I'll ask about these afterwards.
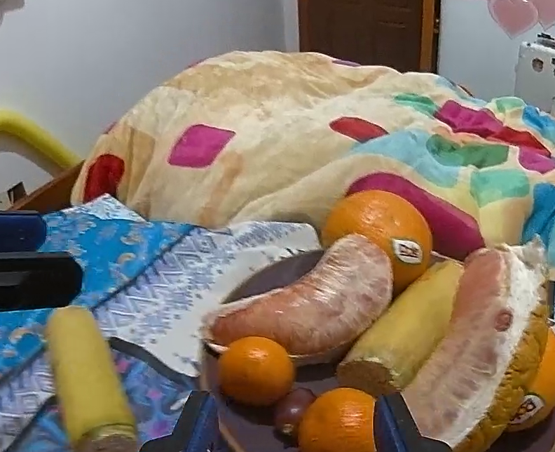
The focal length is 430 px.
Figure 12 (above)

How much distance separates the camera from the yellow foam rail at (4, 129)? about 1135 millimetres
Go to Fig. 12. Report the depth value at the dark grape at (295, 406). about 172 millimetres
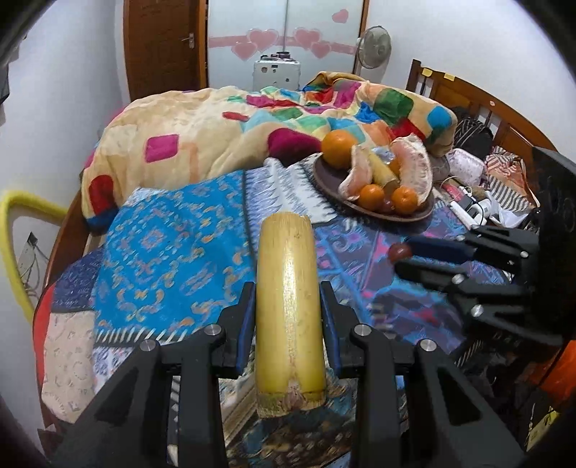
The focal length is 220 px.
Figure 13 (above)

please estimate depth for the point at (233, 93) about 785 millimetres
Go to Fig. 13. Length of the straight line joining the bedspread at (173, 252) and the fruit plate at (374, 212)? about 242 millimetres
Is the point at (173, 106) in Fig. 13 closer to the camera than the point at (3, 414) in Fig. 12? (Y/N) N
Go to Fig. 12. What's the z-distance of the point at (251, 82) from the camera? about 758 millimetres
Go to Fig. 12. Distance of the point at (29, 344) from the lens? about 245 millimetres
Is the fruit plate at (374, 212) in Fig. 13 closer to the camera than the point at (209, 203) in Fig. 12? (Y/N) Y
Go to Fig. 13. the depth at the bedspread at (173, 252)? about 221 millimetres
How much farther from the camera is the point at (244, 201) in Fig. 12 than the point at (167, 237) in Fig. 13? 295 millimetres
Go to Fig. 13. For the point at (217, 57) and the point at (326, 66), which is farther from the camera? the point at (326, 66)
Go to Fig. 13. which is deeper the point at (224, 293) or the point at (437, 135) the point at (437, 135)
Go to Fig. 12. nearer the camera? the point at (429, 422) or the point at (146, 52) the point at (429, 422)
